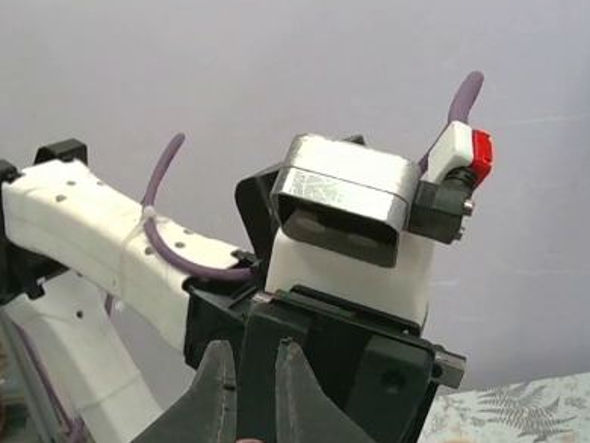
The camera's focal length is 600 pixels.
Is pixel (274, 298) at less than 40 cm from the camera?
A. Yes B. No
A

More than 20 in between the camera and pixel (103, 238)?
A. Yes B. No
B

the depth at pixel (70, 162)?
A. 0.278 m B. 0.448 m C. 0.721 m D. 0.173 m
B

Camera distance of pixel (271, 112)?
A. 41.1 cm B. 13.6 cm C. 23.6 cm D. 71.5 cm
D

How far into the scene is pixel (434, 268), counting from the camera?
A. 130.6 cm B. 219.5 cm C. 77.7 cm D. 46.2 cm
C

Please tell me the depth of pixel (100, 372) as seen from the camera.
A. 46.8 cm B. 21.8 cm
A

